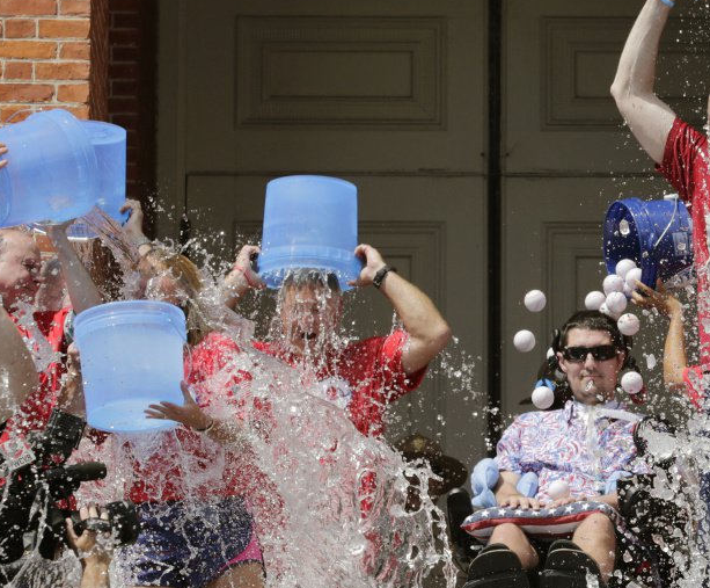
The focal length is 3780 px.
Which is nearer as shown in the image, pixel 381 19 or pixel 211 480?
pixel 211 480

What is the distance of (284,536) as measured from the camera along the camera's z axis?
11.1 m

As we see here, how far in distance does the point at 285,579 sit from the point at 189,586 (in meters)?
1.22

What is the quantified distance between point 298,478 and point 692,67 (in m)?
7.37

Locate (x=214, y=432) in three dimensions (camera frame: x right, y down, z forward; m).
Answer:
(-0.37, 0.37, 10.05)

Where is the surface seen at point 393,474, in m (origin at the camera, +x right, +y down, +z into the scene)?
(0.11, 0.54, 11.29)

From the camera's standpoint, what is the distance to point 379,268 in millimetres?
11158

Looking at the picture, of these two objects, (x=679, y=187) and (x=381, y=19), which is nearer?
(x=679, y=187)

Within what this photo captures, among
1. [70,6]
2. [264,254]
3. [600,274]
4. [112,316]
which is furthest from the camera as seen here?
[600,274]

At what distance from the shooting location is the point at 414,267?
59.6 feet

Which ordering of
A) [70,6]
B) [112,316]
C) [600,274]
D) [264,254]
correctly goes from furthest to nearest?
1. [600,274]
2. [70,6]
3. [264,254]
4. [112,316]

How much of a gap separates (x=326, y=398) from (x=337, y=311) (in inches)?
12.2

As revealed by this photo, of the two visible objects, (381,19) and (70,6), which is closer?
(70,6)

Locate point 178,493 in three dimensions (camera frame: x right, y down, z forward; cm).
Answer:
(-47, 53, 1016)

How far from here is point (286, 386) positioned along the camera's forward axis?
34.9 ft

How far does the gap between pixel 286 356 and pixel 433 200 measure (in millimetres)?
7506

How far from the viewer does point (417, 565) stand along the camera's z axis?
460 inches

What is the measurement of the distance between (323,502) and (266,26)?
24.9 feet

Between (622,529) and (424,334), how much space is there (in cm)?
94

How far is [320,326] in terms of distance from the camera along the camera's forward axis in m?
10.9

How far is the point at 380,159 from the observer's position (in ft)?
60.0

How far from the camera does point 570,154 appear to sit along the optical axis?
18.3 metres

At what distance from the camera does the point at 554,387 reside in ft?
40.5
